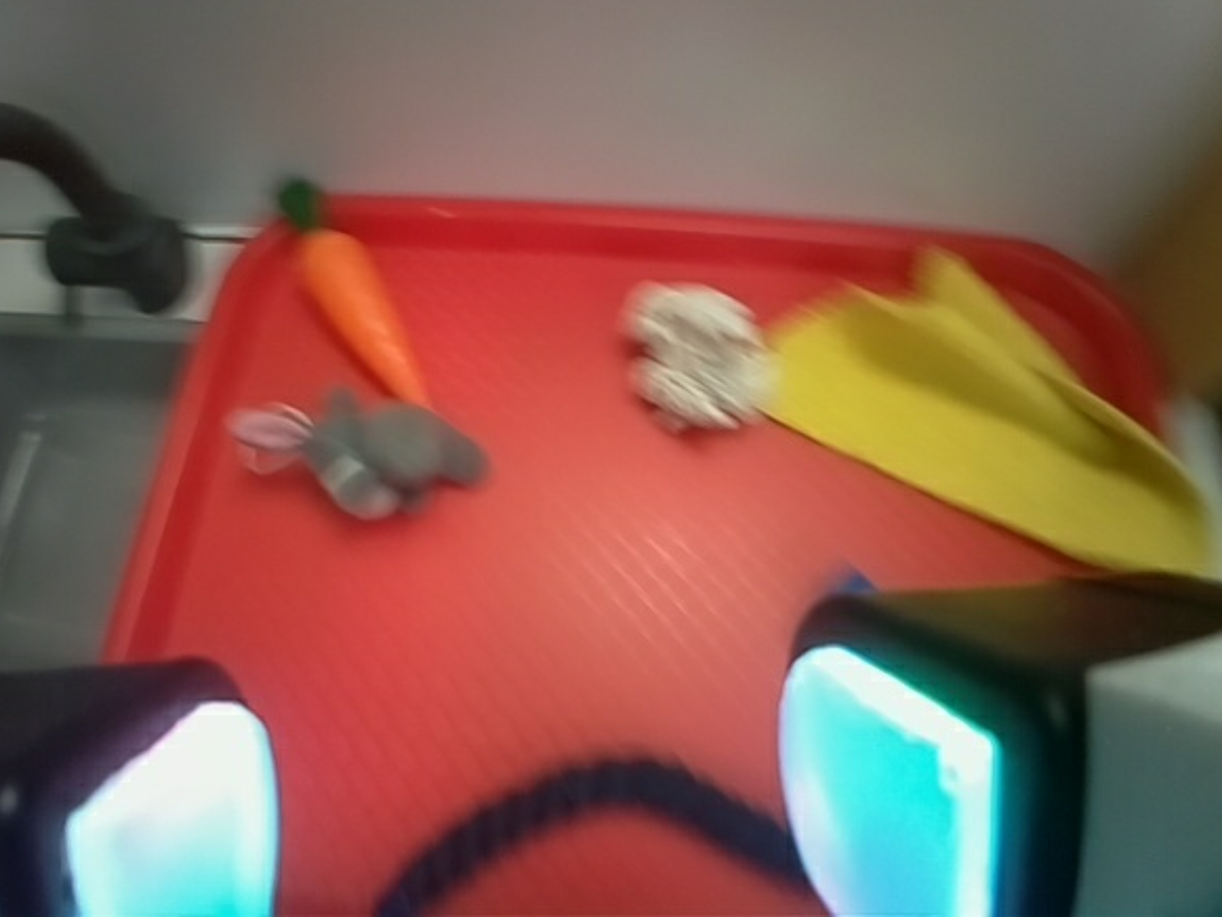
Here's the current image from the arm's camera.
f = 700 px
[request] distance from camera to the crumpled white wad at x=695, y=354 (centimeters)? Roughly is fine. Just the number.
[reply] 29
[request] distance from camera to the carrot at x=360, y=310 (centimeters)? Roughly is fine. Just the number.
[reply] 30
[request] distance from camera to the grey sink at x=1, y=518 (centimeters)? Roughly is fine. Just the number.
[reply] 29
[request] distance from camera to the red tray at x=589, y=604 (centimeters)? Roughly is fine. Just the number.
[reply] 26
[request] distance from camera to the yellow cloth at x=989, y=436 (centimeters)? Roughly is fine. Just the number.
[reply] 28
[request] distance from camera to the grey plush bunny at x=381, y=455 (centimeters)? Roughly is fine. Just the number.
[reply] 25
